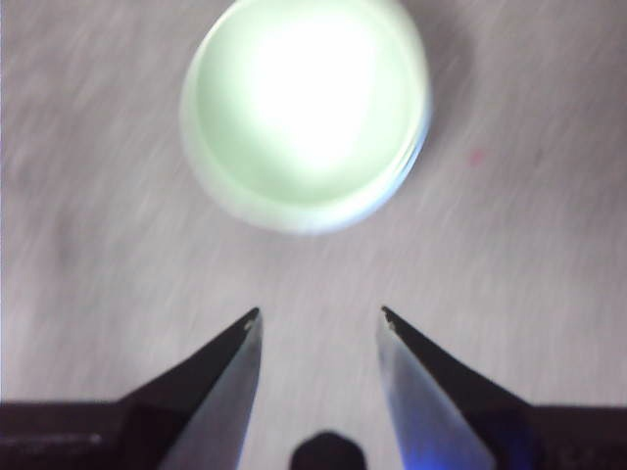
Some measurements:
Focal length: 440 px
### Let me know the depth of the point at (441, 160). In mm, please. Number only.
300

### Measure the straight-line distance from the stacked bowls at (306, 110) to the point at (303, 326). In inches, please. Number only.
6.1

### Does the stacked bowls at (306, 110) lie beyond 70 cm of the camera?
No

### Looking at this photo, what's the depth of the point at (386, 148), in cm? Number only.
25.7

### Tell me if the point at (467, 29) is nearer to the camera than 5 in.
No

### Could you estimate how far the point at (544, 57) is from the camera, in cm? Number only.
28.6

